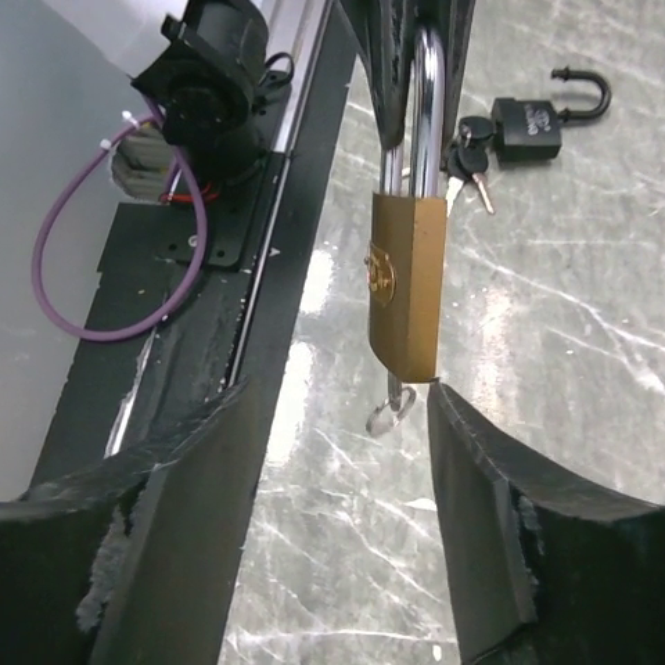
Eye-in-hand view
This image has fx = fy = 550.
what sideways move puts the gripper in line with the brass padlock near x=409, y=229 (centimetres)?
1.8 cm to the right
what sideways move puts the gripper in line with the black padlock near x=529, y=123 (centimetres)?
14.0 cm to the right
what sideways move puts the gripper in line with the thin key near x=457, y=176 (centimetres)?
8.4 cm to the right
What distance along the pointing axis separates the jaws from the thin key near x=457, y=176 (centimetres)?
30.2 cm
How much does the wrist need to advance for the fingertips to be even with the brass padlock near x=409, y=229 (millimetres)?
30 mm
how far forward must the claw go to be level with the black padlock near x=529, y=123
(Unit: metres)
0.326 m
